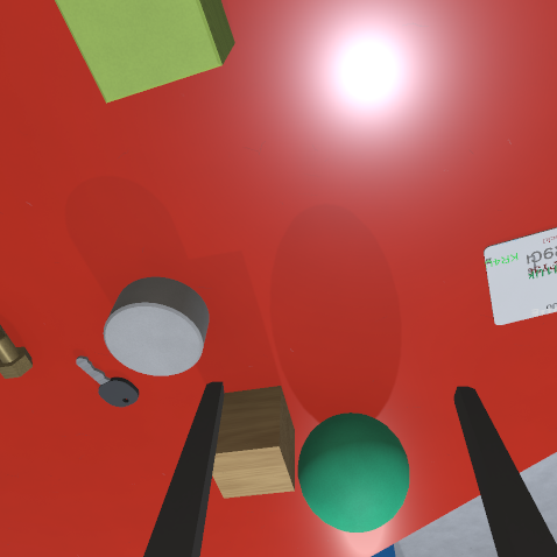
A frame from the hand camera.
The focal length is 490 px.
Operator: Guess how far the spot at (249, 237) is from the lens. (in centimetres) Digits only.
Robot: 23.9
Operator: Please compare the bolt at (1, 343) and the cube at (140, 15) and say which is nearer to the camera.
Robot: cube
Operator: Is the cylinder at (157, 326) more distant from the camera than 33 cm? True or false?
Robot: false
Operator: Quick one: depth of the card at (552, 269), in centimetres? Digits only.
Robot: 24.4
